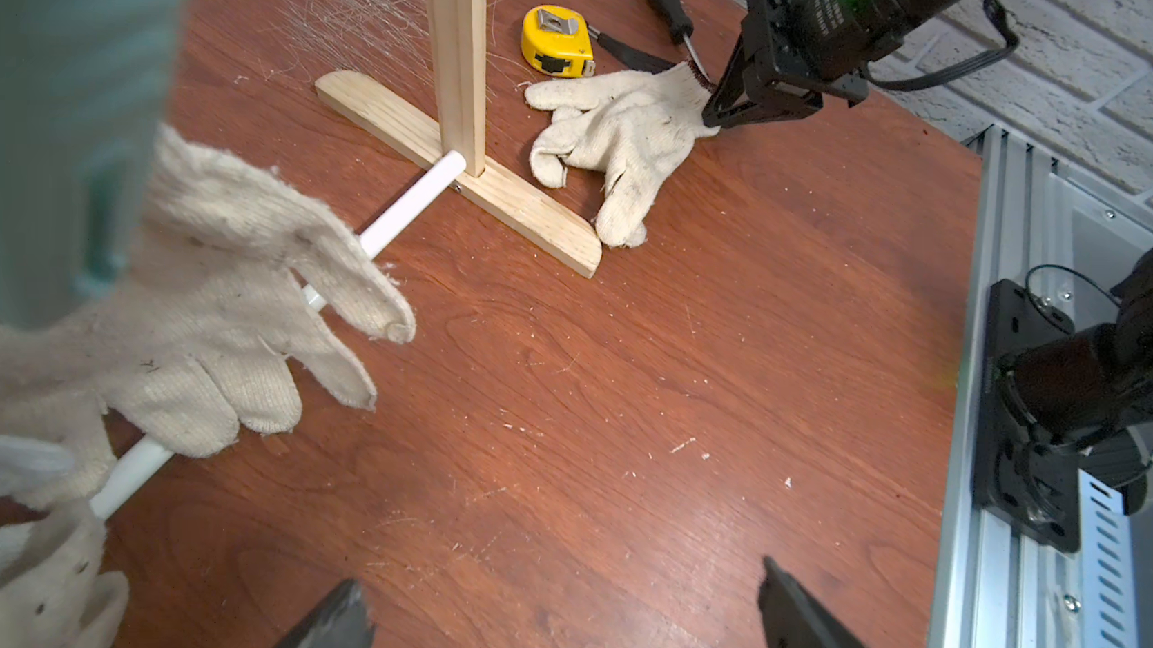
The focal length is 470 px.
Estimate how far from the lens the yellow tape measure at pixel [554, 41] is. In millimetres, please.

Maybe 373 mm.

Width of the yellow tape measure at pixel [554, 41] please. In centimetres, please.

Probably around 5.6 cm.

